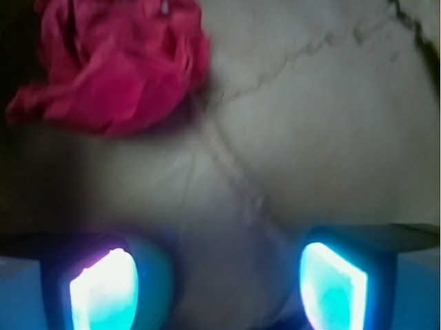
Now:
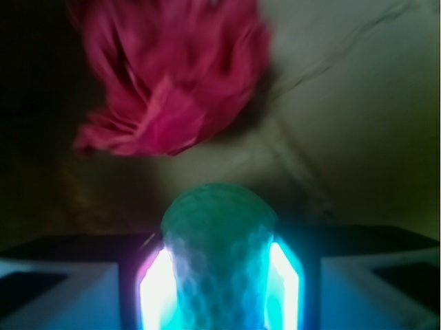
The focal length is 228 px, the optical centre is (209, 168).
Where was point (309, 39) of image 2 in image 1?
[244, 61]
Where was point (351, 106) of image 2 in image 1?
[278, 120]
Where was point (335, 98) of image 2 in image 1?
[265, 112]
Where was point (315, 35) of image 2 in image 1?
[250, 58]
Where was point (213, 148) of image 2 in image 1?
[155, 151]
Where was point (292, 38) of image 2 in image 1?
[230, 59]
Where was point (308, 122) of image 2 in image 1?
[243, 131]
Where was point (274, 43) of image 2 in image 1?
[215, 61]
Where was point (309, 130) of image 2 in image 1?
[243, 139]
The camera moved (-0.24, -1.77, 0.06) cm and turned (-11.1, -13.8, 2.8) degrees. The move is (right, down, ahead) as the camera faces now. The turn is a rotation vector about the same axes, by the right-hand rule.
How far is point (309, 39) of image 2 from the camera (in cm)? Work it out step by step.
Match in image 1: (244, 61)
Lens distortion: too large to triangulate
Depth by eye ≈ 7.9 cm
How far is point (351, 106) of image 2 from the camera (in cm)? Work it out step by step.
Match in image 1: (278, 120)
Lens distortion: too large to triangulate
Depth by eye ≈ 8.2 cm
